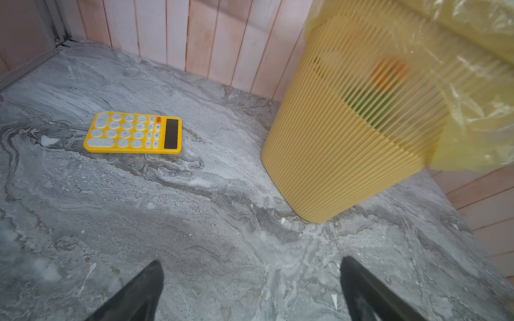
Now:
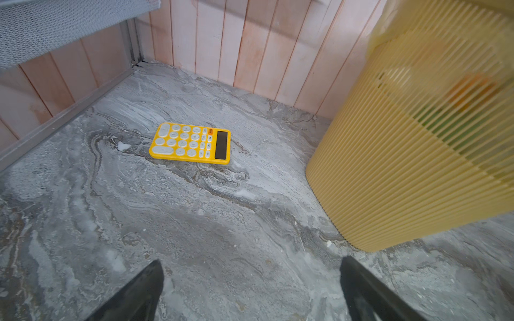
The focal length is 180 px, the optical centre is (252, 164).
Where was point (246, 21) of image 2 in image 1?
[192, 0]
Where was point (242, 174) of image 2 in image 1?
[196, 163]
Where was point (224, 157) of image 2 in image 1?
[175, 146]
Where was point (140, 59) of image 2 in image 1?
[67, 38]
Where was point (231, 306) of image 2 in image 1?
[187, 293]
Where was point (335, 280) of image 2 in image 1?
[288, 252]
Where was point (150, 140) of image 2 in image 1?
[85, 133]
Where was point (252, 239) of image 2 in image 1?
[208, 226]
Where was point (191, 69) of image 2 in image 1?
[133, 52]
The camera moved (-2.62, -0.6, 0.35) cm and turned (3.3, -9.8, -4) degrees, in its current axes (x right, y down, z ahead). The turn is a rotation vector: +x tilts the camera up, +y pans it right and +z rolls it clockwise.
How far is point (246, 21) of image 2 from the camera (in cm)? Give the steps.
Match in image 1: (192, 0)
Lens distortion: small, but non-square pixels can throw off triangulation
Depth ≈ 44.2 cm
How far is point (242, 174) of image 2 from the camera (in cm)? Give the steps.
Match in image 1: (196, 163)
Lens distortion: small
With the camera's turn undone = (196, 163) rotated by (-3.3, 9.8, 4) degrees = (228, 171)
Parallax in x = 228 − 242 = -14 px
Pixels from centre = 228 − 252 = -24 px
Depth = (focal length × move right − pixels from centre × move ahead) / parallax = (180 × (-2.62) − (-24) × 0.35) / (-14) = (-471.6 − (-8.4)) / (-14) = -463.2 / (-14) = 33.1 cm
